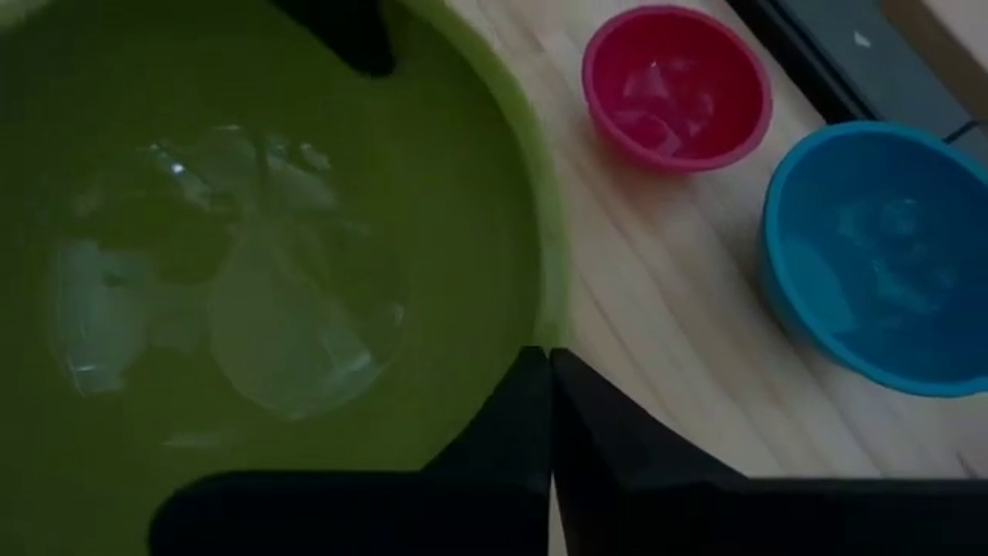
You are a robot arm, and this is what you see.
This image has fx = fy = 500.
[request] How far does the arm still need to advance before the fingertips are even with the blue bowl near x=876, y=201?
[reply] That'd be 212 millimetres.
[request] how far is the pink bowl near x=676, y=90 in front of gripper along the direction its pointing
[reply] Roughly 267 millimetres.
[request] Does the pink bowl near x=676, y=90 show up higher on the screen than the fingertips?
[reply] Yes.
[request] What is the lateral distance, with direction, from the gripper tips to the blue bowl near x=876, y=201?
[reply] I'd say 227 millimetres right.
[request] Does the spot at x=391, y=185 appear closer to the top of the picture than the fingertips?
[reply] Yes.
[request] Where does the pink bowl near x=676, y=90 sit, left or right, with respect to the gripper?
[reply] The answer is right.
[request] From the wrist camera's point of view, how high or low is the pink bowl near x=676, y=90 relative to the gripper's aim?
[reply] 58 millimetres up relative to the gripper axis.
